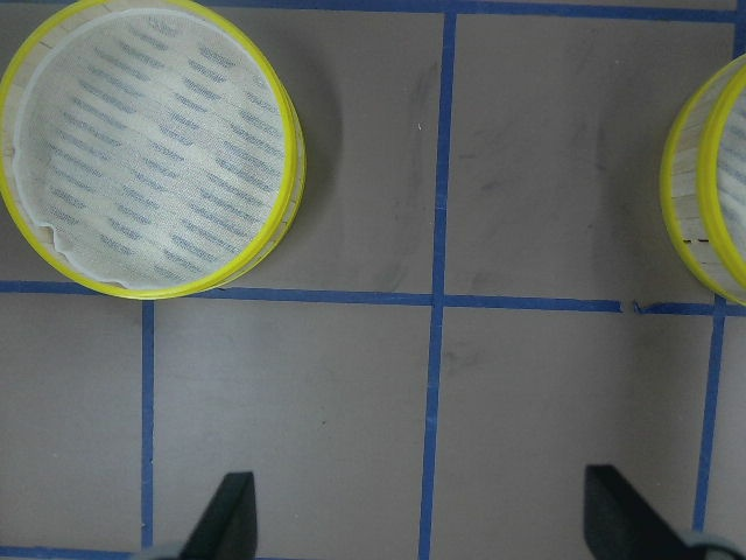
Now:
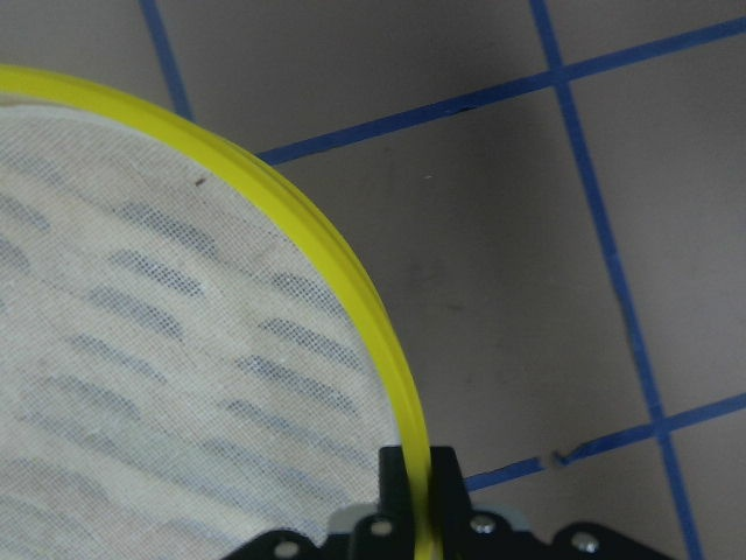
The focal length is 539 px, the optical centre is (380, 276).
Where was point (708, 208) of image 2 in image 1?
out of view
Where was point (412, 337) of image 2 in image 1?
[560, 179]
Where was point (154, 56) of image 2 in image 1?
out of view
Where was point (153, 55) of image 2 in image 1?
out of view
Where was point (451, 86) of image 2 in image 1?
out of view
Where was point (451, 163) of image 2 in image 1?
[637, 57]
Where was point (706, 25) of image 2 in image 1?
out of view
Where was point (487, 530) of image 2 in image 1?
on the gripper
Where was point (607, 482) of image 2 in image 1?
[665, 338]
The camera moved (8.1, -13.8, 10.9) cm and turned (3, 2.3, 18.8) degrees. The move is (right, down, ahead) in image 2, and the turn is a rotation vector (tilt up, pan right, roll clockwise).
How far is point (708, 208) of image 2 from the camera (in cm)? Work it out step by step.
In image 1: out of view, so can't triangulate
Depth ≈ 35.1 cm
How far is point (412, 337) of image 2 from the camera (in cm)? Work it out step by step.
In image 1: (560, 179)
Lens distortion: small
With the camera's turn undone = (560, 179) rotated by (-3, -2.3, -18.8) degrees = (500, 160)
Shift in y = 160 − 337 = -177 px
Pixels from centre = 160 − 276 = -116 px
Depth = (focal length × move down − pixels from centre × move ahead) ÷ shift = (539 × (-13.8) − (-116) × 10.9) ÷ (-177) = (-7438.2 − (-1264.4)) ÷ (-177) = -6173.8 ÷ (-177) = 34.9 cm
